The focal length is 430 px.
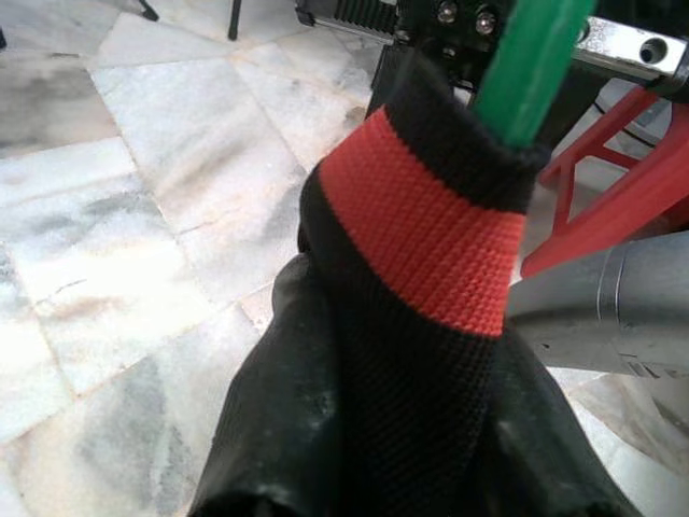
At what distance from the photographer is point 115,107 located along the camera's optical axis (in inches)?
38.19

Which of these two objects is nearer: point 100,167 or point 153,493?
point 153,493

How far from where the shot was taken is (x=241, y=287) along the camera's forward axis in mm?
832

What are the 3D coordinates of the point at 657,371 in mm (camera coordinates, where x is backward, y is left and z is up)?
(-302, -220, -76)

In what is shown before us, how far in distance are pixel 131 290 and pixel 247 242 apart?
22.9 centimetres

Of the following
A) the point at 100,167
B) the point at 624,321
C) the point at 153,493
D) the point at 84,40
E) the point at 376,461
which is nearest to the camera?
the point at 376,461

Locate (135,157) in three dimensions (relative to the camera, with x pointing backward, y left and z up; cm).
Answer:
(-92.0, 44.7, 22.4)

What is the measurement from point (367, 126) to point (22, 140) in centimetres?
110.3

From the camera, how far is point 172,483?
26.68 inches

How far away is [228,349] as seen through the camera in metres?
0.776

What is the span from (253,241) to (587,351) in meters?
0.666

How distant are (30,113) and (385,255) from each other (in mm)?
1157

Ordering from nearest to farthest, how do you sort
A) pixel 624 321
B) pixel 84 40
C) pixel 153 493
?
pixel 624 321 → pixel 153 493 → pixel 84 40

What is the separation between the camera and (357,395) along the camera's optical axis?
6.2 centimetres

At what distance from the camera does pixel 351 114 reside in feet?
3.495

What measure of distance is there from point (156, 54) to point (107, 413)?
2.766 feet

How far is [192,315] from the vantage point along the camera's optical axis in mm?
791

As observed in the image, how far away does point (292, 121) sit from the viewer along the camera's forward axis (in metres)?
1.028

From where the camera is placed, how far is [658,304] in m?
0.277

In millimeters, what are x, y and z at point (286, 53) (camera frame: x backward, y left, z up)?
(-1124, 149, 547)

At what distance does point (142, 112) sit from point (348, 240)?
107.4 cm

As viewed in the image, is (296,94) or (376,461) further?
(296,94)

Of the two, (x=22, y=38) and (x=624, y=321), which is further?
(x=22, y=38)
